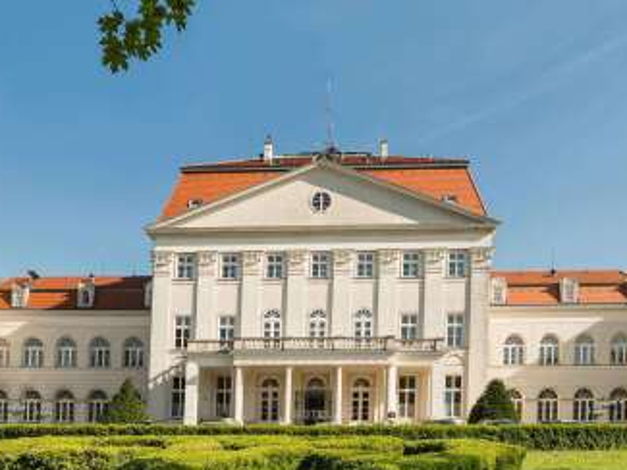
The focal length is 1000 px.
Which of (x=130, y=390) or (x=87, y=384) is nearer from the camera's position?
(x=130, y=390)

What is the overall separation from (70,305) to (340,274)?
50.8 feet

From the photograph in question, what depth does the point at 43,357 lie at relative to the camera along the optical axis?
169ft

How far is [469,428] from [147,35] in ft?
82.1

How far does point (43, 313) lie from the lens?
51.8 meters

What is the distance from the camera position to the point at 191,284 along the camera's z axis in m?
46.4

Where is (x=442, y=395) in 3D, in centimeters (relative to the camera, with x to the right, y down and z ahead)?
(570, 709, 4382)

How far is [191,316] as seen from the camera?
46.2m

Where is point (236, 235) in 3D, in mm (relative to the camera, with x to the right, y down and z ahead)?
(-3541, 43, 45993)

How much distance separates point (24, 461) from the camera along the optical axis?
67.1 feet

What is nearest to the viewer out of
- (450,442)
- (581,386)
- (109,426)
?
(450,442)

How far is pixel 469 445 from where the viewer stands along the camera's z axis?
19.7m

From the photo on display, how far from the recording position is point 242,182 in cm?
4729

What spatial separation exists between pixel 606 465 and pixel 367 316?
21.7m

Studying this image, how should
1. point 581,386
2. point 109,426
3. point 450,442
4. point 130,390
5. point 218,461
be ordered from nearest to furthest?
1. point 218,461
2. point 450,442
3. point 109,426
4. point 130,390
5. point 581,386

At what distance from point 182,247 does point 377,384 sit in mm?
11020

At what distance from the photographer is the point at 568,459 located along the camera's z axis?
84.8ft

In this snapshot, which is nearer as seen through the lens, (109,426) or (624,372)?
(109,426)

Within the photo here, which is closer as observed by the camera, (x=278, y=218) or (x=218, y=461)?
(x=218, y=461)

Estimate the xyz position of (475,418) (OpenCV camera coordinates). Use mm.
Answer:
(6027, 6849, 36966)

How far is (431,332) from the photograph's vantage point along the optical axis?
44044mm

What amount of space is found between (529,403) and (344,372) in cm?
1016

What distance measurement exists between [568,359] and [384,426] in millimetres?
18933
